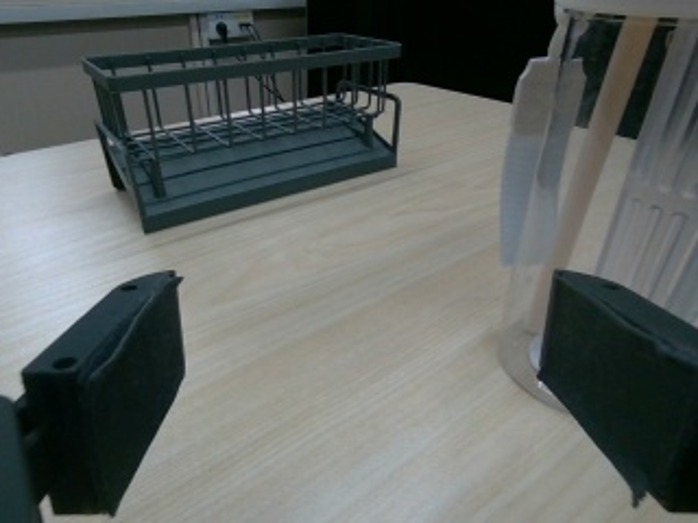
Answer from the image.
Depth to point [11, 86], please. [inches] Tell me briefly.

The camera is 53.9 inches from point [11, 86].

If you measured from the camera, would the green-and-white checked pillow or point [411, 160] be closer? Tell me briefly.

I can't answer that: there isn't a green-and-white checked pillow in the photo.

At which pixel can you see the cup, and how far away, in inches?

[670, 186], 5.9 inches

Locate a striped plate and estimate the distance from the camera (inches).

I can't see the striped plate here.

